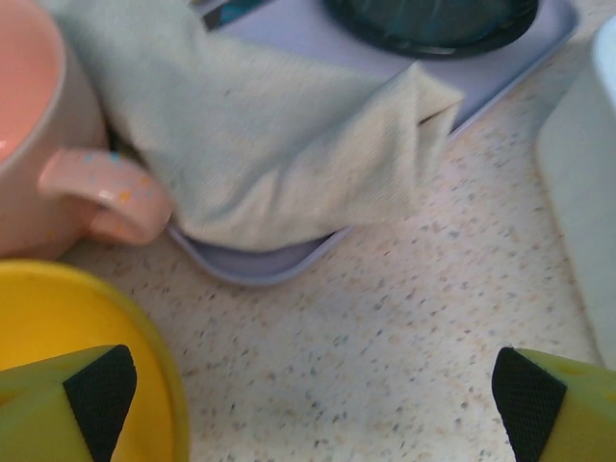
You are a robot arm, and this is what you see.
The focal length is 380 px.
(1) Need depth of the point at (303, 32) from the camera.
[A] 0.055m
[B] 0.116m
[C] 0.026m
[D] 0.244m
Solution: D
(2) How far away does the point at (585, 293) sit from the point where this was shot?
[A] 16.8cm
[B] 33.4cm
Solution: A
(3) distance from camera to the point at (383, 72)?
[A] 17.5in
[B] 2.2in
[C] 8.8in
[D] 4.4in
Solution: C
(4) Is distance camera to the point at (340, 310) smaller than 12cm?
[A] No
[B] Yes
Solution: A
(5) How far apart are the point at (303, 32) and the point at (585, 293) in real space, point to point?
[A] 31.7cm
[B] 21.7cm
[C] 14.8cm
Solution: B
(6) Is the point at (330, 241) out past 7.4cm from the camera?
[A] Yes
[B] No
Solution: A
